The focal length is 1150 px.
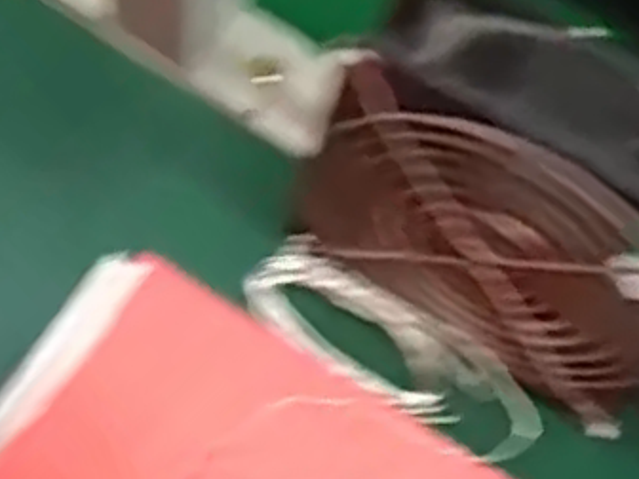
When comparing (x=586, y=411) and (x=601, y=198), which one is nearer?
(x=601, y=198)

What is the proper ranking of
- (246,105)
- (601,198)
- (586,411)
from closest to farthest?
(601,198), (586,411), (246,105)

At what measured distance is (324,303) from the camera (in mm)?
400

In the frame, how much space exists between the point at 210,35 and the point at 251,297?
103mm

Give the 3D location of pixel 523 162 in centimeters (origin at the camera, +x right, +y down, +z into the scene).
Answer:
(5.3, -2.1, 31.5)

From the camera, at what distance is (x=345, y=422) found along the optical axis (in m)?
0.373

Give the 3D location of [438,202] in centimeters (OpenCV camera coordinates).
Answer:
(3.3, -1.1, 33.8)

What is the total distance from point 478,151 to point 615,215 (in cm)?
3.8

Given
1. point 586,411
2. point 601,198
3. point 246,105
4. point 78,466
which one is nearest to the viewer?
point 601,198

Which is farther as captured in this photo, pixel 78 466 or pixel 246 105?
pixel 246 105

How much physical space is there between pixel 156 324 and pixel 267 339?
0.121ft

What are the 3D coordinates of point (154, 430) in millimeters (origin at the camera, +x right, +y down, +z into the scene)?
(-51, 59, 358)

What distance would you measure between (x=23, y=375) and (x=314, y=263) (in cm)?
10.4

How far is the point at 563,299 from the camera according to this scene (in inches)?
13.74

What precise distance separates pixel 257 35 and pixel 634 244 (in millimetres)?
196

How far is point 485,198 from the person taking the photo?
32.8cm

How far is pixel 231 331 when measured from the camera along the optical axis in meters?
0.381

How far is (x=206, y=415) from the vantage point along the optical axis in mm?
364

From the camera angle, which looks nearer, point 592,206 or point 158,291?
point 592,206

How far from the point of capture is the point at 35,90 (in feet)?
1.619

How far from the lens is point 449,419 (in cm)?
37.9

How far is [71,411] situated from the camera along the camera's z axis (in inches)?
14.00

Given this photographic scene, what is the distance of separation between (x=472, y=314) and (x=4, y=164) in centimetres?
23.7
